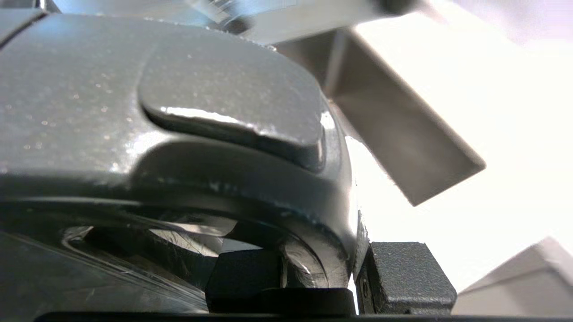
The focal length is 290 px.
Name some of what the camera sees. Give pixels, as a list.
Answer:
- electric kettle [179,116]

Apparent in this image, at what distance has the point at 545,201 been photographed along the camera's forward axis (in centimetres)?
42.1

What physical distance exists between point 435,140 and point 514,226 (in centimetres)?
16.6

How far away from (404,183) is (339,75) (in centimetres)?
25.8

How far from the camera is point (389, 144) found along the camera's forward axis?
1.853ft

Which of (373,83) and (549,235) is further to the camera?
(373,83)

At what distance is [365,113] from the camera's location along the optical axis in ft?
1.939

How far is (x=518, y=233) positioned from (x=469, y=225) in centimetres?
6.4

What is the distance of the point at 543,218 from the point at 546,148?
14.0 centimetres

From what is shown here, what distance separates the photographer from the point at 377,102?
55.9cm

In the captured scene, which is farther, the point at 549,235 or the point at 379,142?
the point at 379,142

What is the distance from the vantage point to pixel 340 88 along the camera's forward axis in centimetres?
62.4

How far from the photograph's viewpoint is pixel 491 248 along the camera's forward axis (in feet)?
1.247

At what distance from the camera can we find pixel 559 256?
376 mm

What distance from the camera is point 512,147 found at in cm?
46.9

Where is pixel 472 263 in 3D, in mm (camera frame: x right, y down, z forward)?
(238, 127, 369)

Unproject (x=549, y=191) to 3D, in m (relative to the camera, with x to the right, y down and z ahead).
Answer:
(0.394, 0.040, 0.430)
